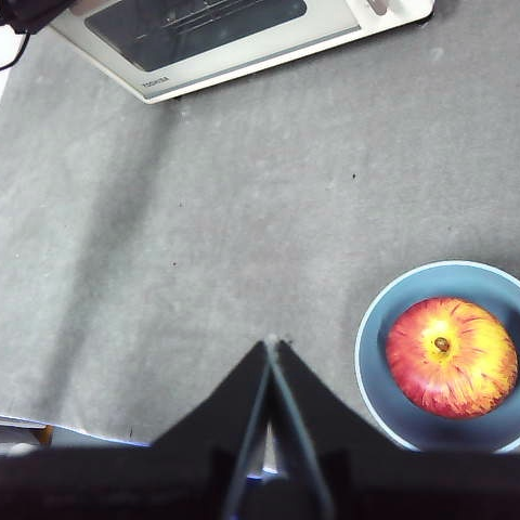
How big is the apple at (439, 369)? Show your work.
Real span ≈ 6.9 cm
Edge pixels: (410, 399), (493, 316)
Span in the image = √((493 − 410)² + (399 − 316)²) = 117 px
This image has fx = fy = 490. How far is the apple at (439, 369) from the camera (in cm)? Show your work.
Depth = focal length × real span / span in the image = 490 × 6.9 / 117 = 28.9 cm
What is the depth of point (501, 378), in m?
0.275
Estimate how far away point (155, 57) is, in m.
0.535
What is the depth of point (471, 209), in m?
0.376
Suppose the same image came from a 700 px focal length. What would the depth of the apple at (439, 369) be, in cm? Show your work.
Depth = focal length × real span / span in the image = 700 × 6.9 / 117 = 41.3 cm
